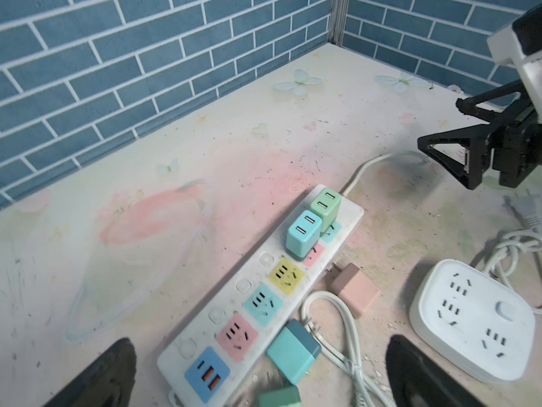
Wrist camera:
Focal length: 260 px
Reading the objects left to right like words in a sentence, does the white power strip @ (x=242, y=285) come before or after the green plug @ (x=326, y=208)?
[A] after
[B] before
B
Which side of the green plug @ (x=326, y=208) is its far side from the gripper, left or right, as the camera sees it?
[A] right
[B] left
A
